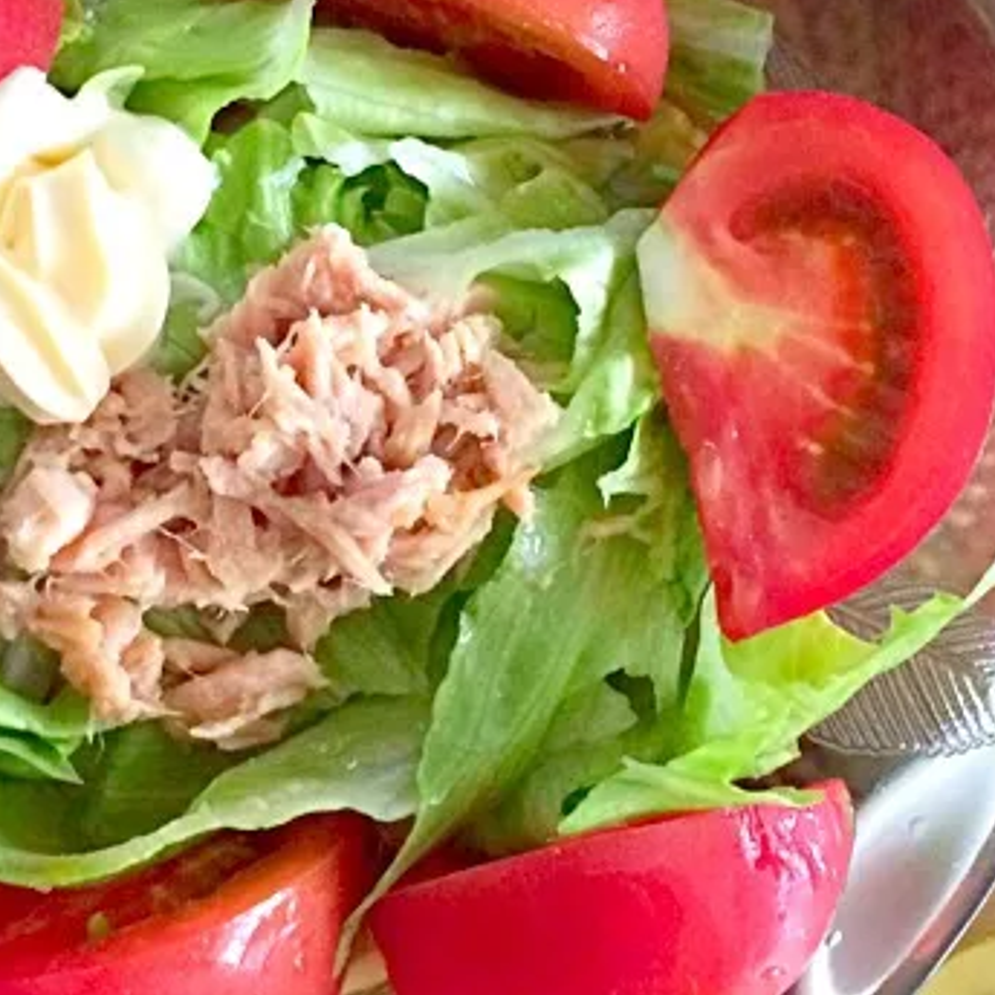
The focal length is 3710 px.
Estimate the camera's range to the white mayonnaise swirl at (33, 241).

Approximately 39.6 cm.

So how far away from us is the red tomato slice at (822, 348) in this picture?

It's roughly 40.4 cm from the lens.

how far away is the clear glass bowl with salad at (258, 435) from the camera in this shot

Roughly 39.7 cm from the viewpoint.

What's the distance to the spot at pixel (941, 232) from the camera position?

I'd say 40.6 cm.

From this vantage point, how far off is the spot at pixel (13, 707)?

Approximately 40.7 cm.

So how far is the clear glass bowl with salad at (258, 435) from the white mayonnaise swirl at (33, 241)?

Roughly 3.2 cm in a straight line.

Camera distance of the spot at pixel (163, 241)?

It's about 40.8 cm away.

